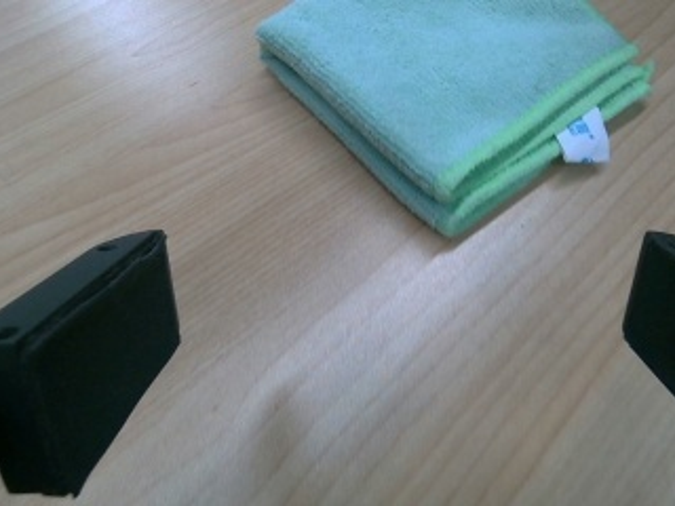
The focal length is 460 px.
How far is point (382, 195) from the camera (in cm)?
17.4
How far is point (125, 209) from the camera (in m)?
0.17
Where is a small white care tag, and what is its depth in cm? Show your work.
Position in the image: (583, 140)
Opposite edges: (577, 120), (590, 163)
Size in pixels = sqrt((590 - 577)**2 + (163 - 120)**2) = 45 px
Real size ~ 1.7 cm
Depth = focal length * real size / size in pixels = 460 * 1.7 / 45 = 17.4 cm
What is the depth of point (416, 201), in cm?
16.3
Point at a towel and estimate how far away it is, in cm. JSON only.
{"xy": [448, 83], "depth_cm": 17.4}
